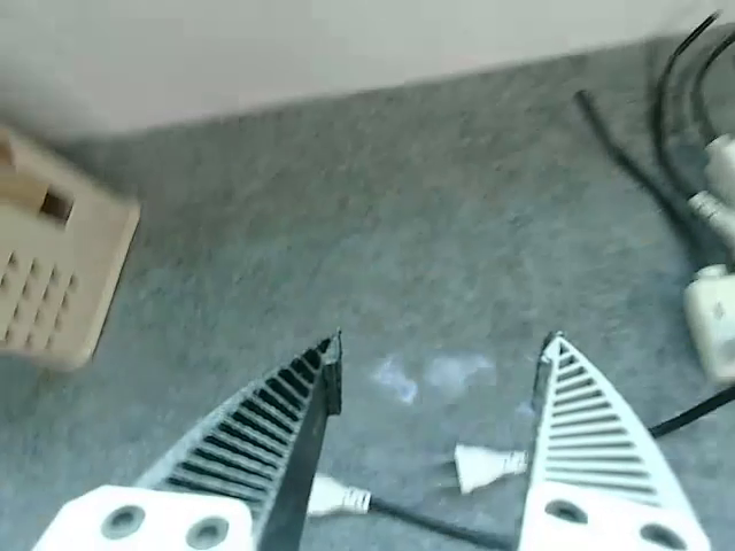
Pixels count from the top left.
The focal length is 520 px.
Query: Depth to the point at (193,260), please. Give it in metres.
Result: approx. 0.380 m
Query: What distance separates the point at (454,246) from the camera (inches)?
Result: approx. 12.7 in
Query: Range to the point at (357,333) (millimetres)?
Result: approx. 324 mm
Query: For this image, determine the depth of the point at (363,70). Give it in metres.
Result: approx. 0.366 m
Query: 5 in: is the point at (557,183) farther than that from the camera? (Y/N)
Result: Y
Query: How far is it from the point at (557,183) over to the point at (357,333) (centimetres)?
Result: approx. 15.3 cm
